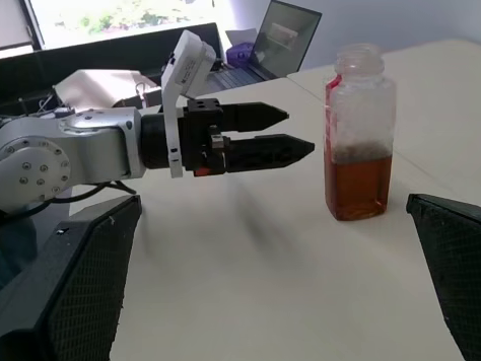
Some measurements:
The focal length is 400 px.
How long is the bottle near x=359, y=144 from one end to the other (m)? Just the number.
0.157

